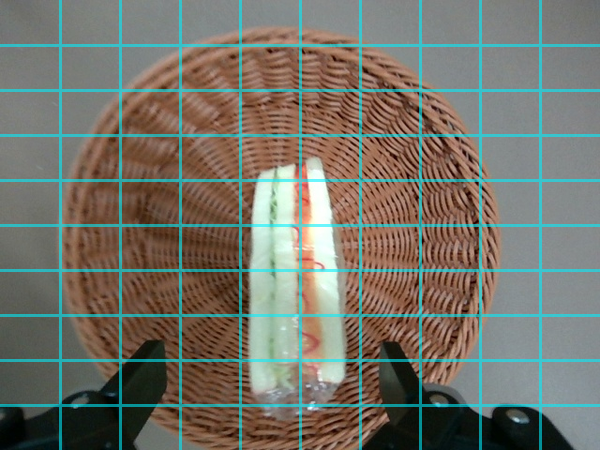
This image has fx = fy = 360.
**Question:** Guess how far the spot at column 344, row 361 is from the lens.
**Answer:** Roughly 17.9 centimeters

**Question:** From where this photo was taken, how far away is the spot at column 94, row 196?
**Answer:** Roughly 24.3 centimeters

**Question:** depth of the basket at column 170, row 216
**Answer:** Roughly 27.8 centimeters

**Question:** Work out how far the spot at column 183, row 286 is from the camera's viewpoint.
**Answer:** Roughly 28.4 centimeters

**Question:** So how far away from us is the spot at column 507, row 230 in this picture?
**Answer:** Roughly 30.5 centimeters

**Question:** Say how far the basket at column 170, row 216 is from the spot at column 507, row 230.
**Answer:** Roughly 27.6 centimeters

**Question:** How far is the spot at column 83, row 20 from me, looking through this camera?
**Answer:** Roughly 26.8 centimeters

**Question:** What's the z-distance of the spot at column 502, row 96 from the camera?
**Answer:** Roughly 29.1 centimeters

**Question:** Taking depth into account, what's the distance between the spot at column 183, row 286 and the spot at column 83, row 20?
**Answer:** Roughly 21.2 centimeters

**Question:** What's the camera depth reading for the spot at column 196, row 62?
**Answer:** Roughly 22.7 centimeters

